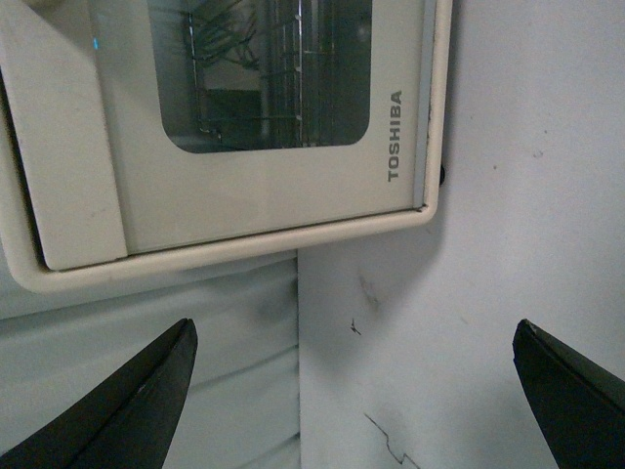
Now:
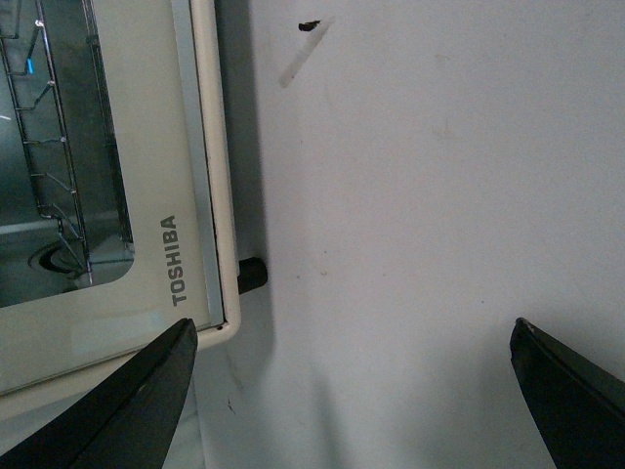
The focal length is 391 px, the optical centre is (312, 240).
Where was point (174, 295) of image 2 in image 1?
[390, 171]
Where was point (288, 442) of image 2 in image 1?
[441, 344]
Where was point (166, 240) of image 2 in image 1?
[392, 115]
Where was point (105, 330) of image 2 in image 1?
[338, 192]
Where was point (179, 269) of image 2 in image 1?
[397, 145]
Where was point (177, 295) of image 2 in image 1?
[392, 171]
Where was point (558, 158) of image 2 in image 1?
out of view
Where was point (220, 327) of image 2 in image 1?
[418, 210]
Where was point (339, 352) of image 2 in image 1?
[540, 234]
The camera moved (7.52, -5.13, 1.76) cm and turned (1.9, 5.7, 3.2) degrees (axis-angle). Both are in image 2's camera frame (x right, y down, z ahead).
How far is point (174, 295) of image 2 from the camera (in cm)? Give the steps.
In image 1: (390, 171)
Lens distortion: small
With the camera's turn undone = (390, 171) rotated by (-1.9, -5.7, -3.2) degrees = (346, 182)
Shift in x = 346 - 174 = 172 px
Pixels from centre = 346 - 312 = 34 px
Depth = (focal length * move right - pixels from centre * move ahead) / shift = (391 * 7.52 - 34 * 1.76) / 172 = (2940.32 - 59.84) / 172 = 2880.48 / 172 = 16.7 cm
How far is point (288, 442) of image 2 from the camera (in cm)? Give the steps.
In image 1: (441, 344)
Lens distortion: small
With the camera's turn undone = (441, 344) rotated by (-1.9, -5.7, -3.2) degrees = (406, 349)
Shift in x = 406 - 288 = 118 px
Pixels from centre = 406 - 312 = 94 px
Depth = (focal length * move right - pixels from centre * move ahead) / shift = (391 * 7.52 - 94 * 1.76) / 118 = (2940.32 - 165.44) / 118 = 2774.88 / 118 = 23.5 cm
